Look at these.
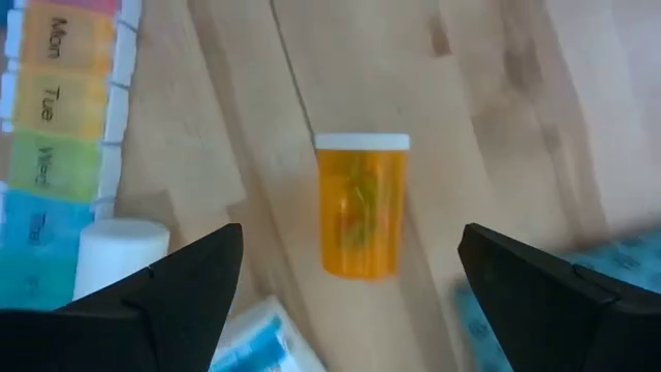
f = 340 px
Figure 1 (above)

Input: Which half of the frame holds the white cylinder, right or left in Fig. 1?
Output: Left
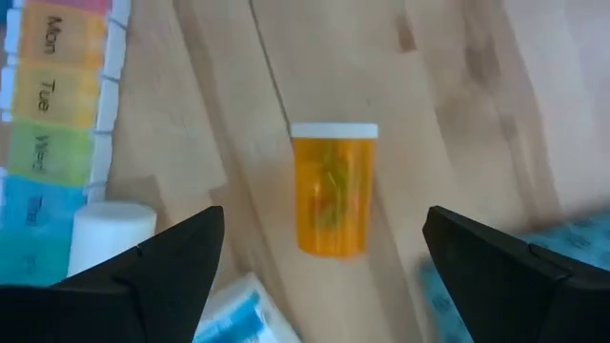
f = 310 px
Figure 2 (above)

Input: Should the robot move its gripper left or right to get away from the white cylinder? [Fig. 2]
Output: Right
